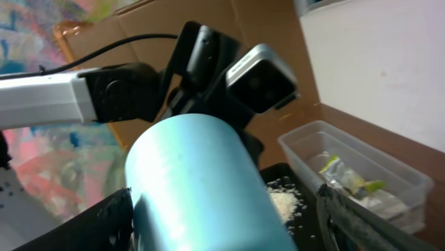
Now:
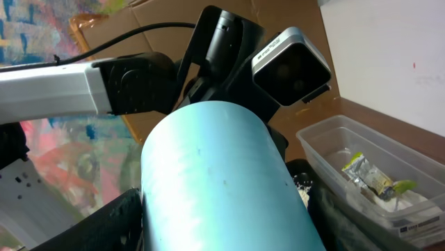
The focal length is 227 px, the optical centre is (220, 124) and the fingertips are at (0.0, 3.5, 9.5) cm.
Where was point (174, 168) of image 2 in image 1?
[159, 171]
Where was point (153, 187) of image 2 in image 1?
[140, 188]
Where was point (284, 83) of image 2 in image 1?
[256, 93]
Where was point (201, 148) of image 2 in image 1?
[182, 154]
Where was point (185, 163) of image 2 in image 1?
[170, 167]
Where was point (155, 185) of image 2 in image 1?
[142, 187]
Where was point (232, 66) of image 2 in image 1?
[211, 77]
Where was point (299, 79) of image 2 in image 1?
[269, 89]
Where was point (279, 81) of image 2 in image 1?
[252, 91]
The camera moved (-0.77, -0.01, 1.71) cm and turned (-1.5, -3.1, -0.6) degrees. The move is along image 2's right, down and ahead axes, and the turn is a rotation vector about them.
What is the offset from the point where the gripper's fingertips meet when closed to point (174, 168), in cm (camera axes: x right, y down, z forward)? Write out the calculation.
Same point in image 1: (159, 171)
Lens distortion: small
Without the rotation = (159, 171) rotated by (1.5, 3.1, 0.6) degrees = (172, 164)
Parallax in y = 164 − 168 = -4 px, too small to triangulate
Depth by eye ≈ 8.2 cm
Right of the camera = (x − centre x) × depth / focal length = (174 − 220) × 8.2 / 227 = -1.7 cm
Down from the camera = (y − centre y) × depth / focal length = (168 − 124) × 8.2 / 227 = 1.6 cm
From the fingertips = (right, down, depth) − fingertips = (-1.7, 1.6, 8.2) − (0.0, 3.5, 9.5) = (-1.7, -1.9, -1.3) cm
If I closed now, would that point be between the fingertips? no
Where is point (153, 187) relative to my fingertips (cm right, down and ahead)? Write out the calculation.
Same point in image 1: (140, 188)
Lens distortion: small
Without the rotation = (140, 188) rotated by (1.5, 3.1, 0.6) degrees = (153, 180)
Parallax in y = 180 − 187 = -7 px, too small to triangulate
Depth by eye ≈ 8.3 cm
Right of the camera = (x − centre x) × depth / focal length = (153 − 220) × 8.3 / 227 = -2.4 cm
Down from the camera = (y − centre y) × depth / focal length = (187 − 124) × 8.3 / 227 = 2.3 cm
From the fingertips = (right, down, depth) − fingertips = (-2.4, 2.3, 8.3) − (0.0, 3.5, 9.5) = (-2.4, -1.2, -1.2) cm
If I closed now, would that point be between the fingertips? maybe
